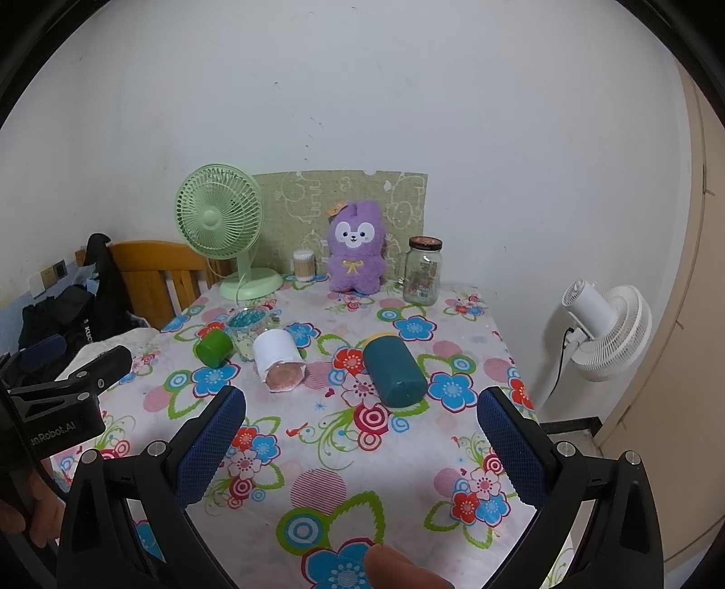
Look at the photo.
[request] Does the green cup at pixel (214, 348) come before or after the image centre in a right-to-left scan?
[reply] After.
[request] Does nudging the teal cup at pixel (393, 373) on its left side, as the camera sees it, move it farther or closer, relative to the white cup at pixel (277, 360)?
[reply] Farther.
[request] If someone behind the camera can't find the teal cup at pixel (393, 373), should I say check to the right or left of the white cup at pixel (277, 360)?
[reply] Right.
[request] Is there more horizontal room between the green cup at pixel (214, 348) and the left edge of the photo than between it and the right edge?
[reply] No.
